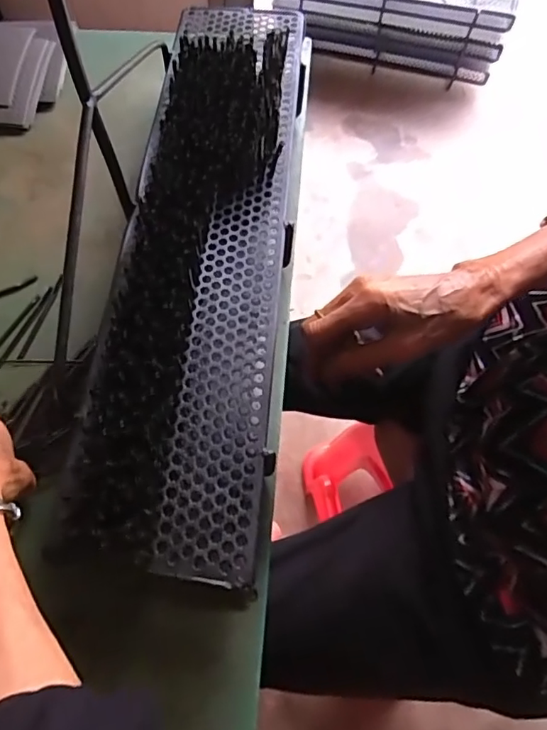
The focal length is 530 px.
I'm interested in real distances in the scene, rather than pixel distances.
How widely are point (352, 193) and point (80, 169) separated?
1104 millimetres

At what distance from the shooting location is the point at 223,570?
368 mm

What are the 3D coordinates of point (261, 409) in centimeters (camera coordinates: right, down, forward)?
(-1.2, 3.1, 41.2)

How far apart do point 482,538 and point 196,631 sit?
0.796 feet

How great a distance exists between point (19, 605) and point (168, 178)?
0.330 metres

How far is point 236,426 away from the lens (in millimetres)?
403

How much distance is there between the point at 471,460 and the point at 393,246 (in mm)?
977

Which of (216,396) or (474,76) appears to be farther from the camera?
(474,76)

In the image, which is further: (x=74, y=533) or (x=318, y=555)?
(x=318, y=555)

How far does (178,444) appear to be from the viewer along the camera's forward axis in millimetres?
395

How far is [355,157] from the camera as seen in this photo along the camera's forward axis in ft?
4.505

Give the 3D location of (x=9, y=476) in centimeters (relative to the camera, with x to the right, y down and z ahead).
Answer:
(-19.2, 7.9, 37.2)

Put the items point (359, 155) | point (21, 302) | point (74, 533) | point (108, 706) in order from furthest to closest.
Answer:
point (359, 155)
point (21, 302)
point (74, 533)
point (108, 706)

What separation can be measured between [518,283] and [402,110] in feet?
4.206

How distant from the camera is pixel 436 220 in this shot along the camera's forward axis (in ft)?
4.499

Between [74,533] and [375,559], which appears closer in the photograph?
[74,533]

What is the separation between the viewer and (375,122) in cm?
145.7

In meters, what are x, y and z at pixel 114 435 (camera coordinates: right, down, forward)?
(-0.109, 0.046, 0.355)

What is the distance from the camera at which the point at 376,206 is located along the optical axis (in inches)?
53.35

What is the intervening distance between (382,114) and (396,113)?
39mm

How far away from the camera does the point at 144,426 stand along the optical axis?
358mm

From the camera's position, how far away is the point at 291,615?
528 mm

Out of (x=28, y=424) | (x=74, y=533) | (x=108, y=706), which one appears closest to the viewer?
(x=108, y=706)
